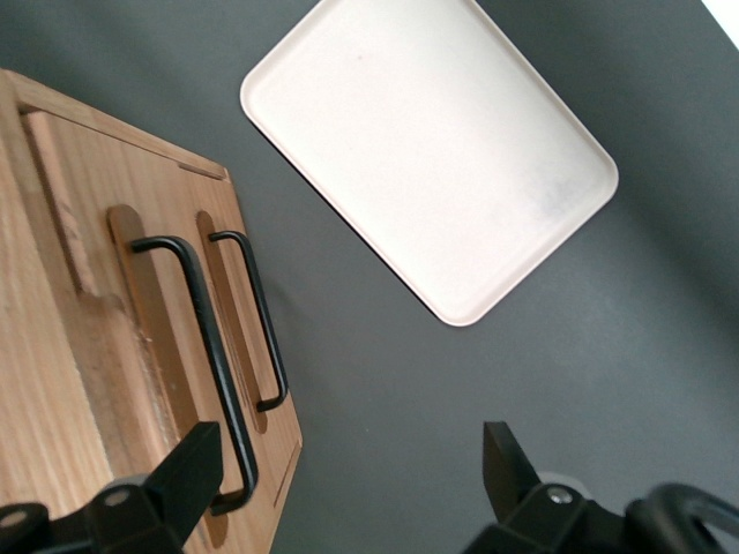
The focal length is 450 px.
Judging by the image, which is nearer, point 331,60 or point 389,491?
point 331,60

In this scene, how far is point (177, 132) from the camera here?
50.3 cm

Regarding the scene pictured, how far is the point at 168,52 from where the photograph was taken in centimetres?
49.3

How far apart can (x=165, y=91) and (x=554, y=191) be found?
1.503ft

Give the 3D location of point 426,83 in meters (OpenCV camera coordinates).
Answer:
(0.058, -0.218, 0.500)

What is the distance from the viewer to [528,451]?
0.554 metres

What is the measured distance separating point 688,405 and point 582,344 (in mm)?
159

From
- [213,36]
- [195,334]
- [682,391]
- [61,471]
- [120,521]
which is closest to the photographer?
[120,521]

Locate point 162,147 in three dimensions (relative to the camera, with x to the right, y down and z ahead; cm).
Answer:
(-16.2, -9.9, 33.7)

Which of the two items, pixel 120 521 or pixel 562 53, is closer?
pixel 120 521

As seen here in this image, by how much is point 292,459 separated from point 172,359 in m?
0.276

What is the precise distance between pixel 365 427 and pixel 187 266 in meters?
0.368

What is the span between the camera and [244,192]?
0.513 meters

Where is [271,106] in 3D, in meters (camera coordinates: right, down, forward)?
(-0.117, -0.193, 0.501)

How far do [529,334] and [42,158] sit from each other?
0.491m

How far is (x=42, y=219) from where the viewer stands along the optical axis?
0.643 ft

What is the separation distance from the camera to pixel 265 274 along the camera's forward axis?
1.721ft

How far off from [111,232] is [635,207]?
530 mm

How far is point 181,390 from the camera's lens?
262 millimetres

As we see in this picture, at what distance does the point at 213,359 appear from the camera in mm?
254

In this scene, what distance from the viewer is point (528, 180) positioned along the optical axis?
1.682ft

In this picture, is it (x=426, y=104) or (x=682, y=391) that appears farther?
(x=682, y=391)

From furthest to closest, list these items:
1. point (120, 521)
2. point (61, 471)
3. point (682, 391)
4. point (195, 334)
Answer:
point (682, 391) > point (195, 334) > point (61, 471) > point (120, 521)
